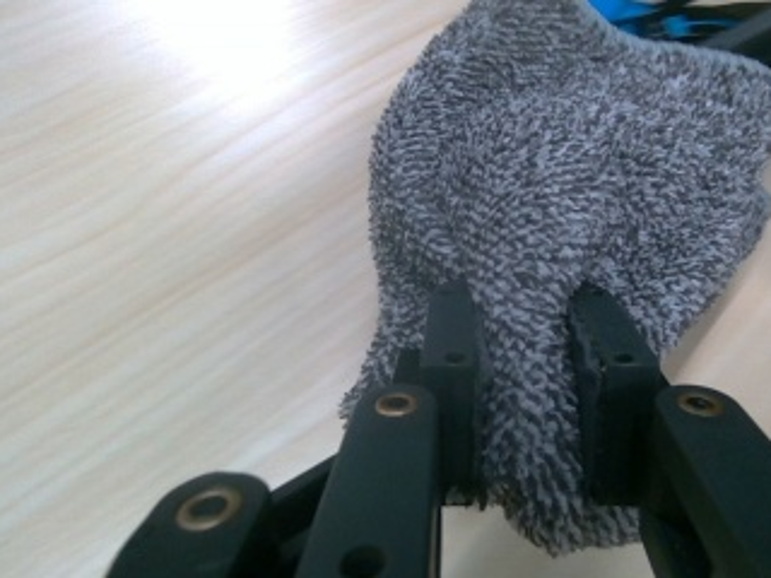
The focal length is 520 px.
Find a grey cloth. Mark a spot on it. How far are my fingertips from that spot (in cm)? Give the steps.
Where the fingertips would meet: at (509, 324), depth ≈ 11.4 cm
Grey cloth: at (572, 143), depth ≈ 11.4 cm
Ahead = object depth - fingertip depth = 11.4 - 11.4 = 0.0 cm
Right of the fingertips ≈ 1.4 cm
Down from the fingertips ≈ -3.9 cm
Total distance = √(ahead² + right² + down²) = √(0.0² + 1.4² + (-3.9)²) = 4.1 cm
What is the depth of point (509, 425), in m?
0.084
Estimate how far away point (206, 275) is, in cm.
17.1
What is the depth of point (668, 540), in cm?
6.6
